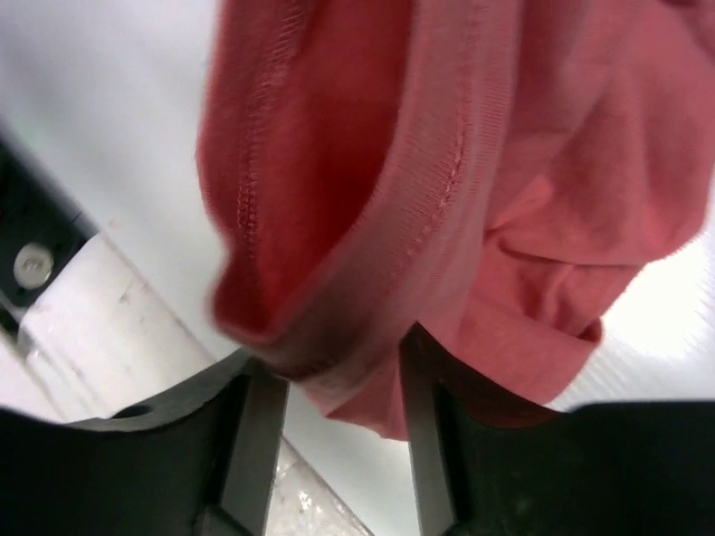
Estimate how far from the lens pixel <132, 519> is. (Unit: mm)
The depth is 55 millimeters.
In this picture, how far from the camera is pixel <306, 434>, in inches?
About 10.3 inches from the camera.
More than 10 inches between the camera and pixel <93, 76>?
Yep.
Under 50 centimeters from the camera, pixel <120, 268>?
Yep.
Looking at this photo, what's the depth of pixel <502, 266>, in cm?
22.9 centimeters from the camera.
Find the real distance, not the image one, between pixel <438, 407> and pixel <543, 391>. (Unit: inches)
It's about 5.7 inches.
